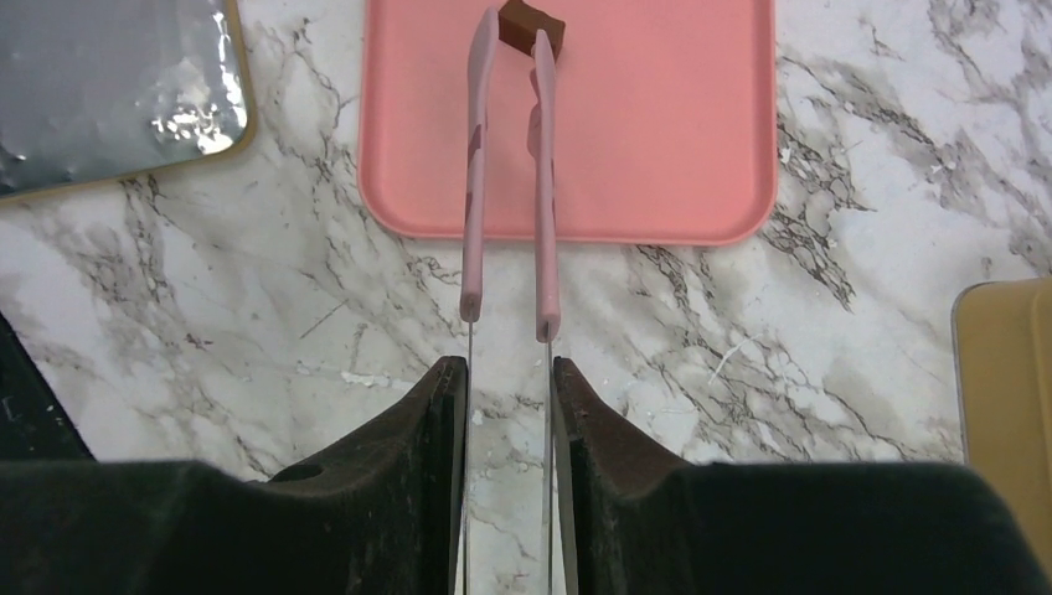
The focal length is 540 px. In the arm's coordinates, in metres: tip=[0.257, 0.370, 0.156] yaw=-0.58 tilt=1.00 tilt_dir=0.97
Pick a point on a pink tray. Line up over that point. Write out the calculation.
Pink tray: at (666, 166)
Spot straight below the gripper: (512, 369)
Offset right in the image ~ 0.085 m
Offset up in the image ~ 0.109 m
Image right, in the arm's axes = (cos(yaw), sin(yaw)) = (cos(-0.58), sin(-0.58)) = (0.836, -0.548)
Image up, in the arm's axes = (-sin(yaw), cos(yaw)) = (0.548, 0.836)
Move = offset right * image right + offset up * image up = 0.085 * (0.836, -0.548) + 0.109 * (0.548, 0.836) = (0.131, 0.045) m
Target = tip + move = (0.257, 0.370) + (0.131, 0.045) = (0.388, 0.415) m
Length of the move = sqrt(0.131**2 + 0.045**2) = 0.139 m
Lined up to begin with (within 0.02 m)? 0.139 >= 0.02, so no
